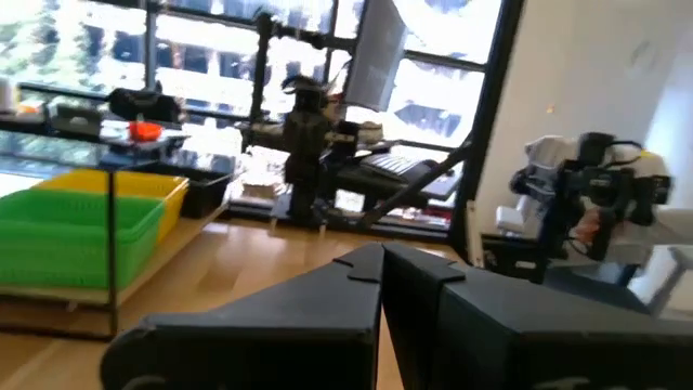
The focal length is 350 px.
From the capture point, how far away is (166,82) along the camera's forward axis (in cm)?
289.7

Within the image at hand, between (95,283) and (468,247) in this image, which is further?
(468,247)

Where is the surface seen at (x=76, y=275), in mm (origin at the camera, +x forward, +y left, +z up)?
(362, 285, -80)

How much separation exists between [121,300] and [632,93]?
3.08m

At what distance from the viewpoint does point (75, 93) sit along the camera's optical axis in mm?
2805

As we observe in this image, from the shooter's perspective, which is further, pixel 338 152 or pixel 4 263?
pixel 338 152

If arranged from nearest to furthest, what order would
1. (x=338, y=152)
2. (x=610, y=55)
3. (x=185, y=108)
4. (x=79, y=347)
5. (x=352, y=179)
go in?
(x=79, y=347)
(x=338, y=152)
(x=352, y=179)
(x=610, y=55)
(x=185, y=108)

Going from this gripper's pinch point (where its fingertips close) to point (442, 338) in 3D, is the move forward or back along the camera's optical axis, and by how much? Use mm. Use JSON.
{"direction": "back", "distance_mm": 51}

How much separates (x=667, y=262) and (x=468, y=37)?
6.898 feet

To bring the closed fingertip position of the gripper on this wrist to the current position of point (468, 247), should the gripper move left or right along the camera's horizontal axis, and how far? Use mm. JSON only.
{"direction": "right", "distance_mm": 231}

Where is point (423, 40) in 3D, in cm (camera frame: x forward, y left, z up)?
(278.6, -59.2, 126.0)

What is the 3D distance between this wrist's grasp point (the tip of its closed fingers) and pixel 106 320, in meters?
0.39

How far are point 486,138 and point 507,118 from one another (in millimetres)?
1923

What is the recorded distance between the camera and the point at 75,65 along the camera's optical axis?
2.78m

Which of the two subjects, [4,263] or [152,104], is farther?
[152,104]

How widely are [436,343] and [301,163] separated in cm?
70.4

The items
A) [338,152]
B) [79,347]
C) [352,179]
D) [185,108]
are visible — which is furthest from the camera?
[185,108]

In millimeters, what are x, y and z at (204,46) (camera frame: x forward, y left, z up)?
(2889, 1207, 1265)

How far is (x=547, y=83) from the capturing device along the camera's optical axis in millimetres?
2376

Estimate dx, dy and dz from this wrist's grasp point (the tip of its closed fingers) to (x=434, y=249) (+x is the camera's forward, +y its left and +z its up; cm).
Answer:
(64.8, -17.3, -9.1)

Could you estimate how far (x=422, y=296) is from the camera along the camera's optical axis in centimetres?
7.1

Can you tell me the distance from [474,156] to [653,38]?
2.55 m

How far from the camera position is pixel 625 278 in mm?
1373

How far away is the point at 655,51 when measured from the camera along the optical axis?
232.1 centimetres

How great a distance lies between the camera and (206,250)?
0.58 metres

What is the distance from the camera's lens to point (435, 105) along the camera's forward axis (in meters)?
2.93

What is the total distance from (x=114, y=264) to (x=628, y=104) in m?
3.06
